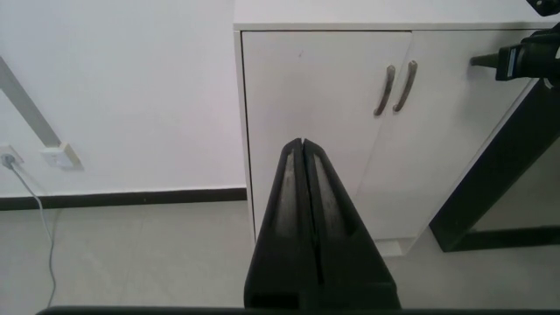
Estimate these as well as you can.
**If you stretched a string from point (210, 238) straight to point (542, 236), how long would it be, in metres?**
1.205

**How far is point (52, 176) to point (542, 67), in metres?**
1.250

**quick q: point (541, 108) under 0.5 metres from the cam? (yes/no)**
no

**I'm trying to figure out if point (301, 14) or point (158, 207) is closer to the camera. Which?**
point (301, 14)

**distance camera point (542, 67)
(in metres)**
0.367

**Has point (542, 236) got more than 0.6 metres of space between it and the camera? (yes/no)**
yes

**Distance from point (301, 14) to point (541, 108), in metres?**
0.592

